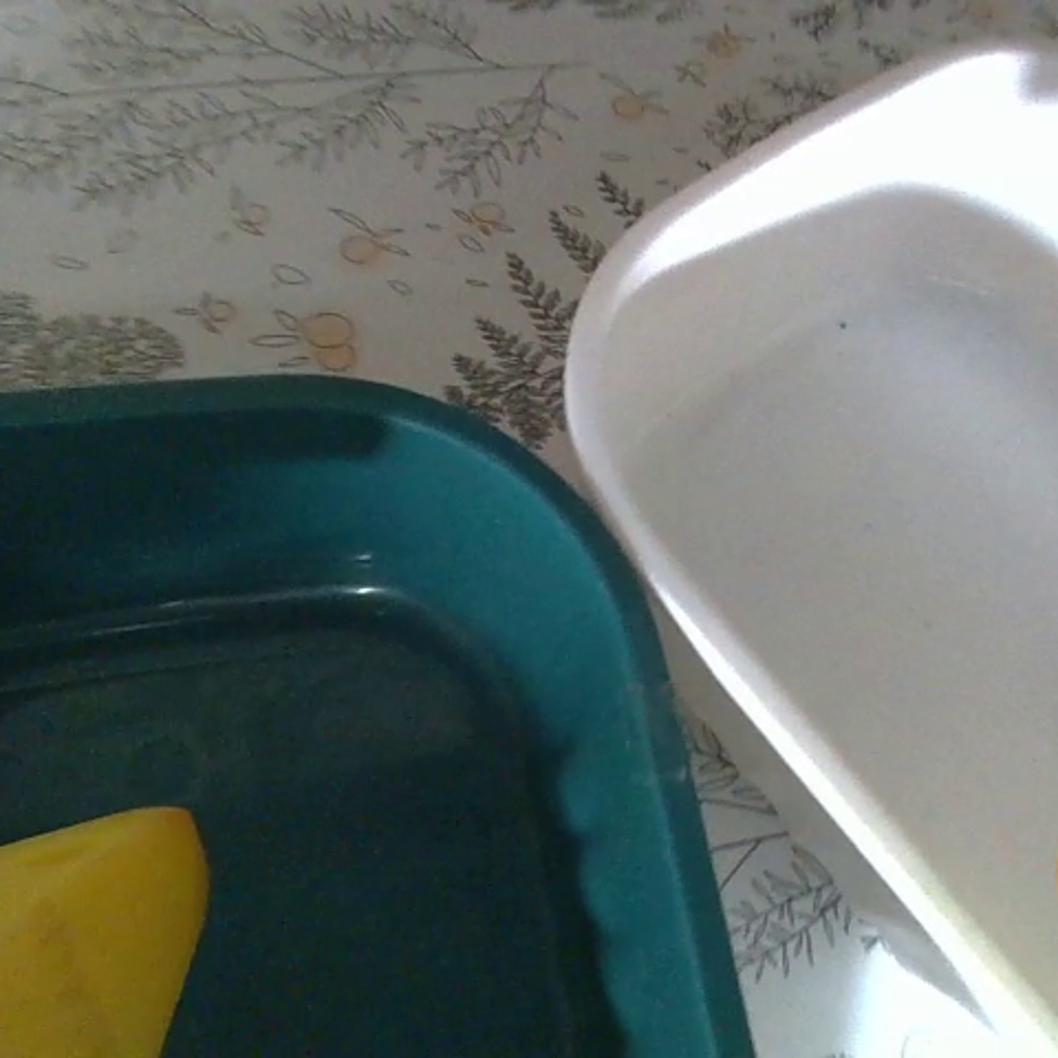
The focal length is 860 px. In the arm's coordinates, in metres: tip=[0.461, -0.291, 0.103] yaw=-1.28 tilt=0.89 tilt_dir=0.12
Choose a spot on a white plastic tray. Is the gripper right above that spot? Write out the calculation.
White plastic tray: at (942, 395)
Going straight down, the gripper lands at: (554, 872)
Gap right in the image ≈ 0.097 m
Gap up in the image ≈ 0.113 m
Image right, in the arm's axes = (cos(yaw), sin(yaw)) = (cos(-1.28), sin(-1.28)) = (0.287, -0.958)
Image up, in the arm's axes = (-sin(yaw), cos(yaw)) = (0.958, 0.287)
Move = gap right * image right + gap up * image up = 0.097 * (0.287, -0.958) + 0.113 * (0.958, 0.287) = (0.136, -0.060) m
Goal = tip + move = (0.461, -0.291) + (0.136, -0.060) = (0.597, -0.351) m
Distance to move = sqrt(0.136^2 + (-0.060)^2) = 0.149 m
Lined up (within 0.02 m)? 0.149 >= 0.02, so no
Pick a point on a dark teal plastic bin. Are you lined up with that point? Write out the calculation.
Dark teal plastic bin: at (305, 611)
Going straight down, the gripper lands at: (554, 872)
Gap right in the image ≈ -0.050 m
Gap up in the image ≈ 0.049 m
Image right, in the arm's axes = (cos(yaw), sin(yaw)) = (cos(-1.28), sin(-1.28)) = (0.287, -0.958)
Image up, in the arm's axes = (-sin(yaw), cos(yaw)) = (0.958, 0.287)
Move = gap right * image right + gap up * image up = -0.050 * (0.287, -0.958) + 0.049 * (0.958, 0.287) = (0.033, 0.062) m
Goal = tip + move = (0.461, -0.291) + (0.033, 0.062) = (0.494, -0.229) m
Distance to move = sqrt(0.033^2 + 0.062^2) = 0.070 m
Lined up (within 0.02 m)? 0.070 >= 0.02, so no
